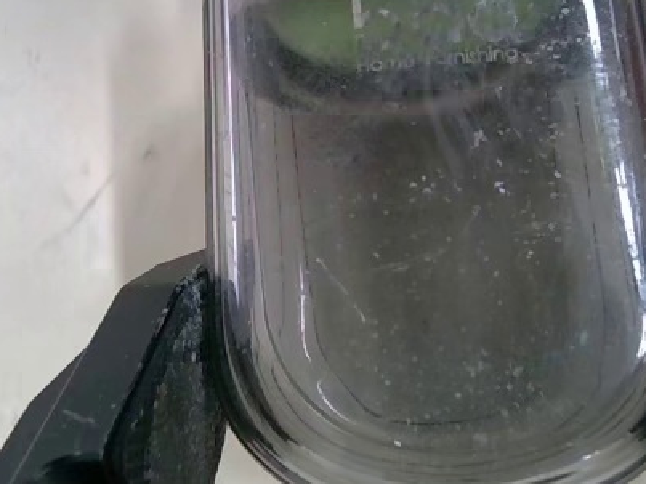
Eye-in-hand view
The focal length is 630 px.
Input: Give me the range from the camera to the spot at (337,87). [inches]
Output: Maybe 3.2 inches.
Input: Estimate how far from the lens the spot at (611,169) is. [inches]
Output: 2.9 inches, roughly.
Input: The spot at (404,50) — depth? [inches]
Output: Approximately 3.1 inches.
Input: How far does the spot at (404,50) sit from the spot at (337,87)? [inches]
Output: About 0.4 inches.
